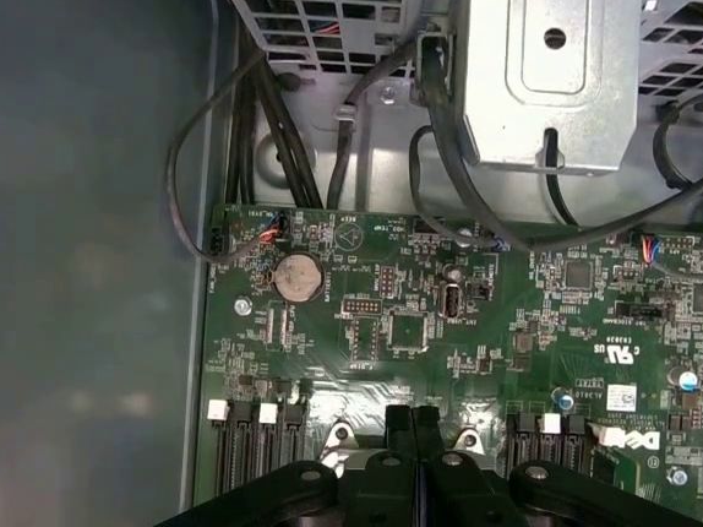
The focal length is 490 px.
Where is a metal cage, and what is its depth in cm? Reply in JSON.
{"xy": [546, 63], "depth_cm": 13.3}
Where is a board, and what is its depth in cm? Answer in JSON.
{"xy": [401, 332], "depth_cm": 21.2}
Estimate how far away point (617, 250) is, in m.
0.215
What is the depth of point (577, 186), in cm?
22.8
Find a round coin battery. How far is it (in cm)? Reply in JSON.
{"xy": [298, 275], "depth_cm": 20.6}
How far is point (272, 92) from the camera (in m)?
0.218
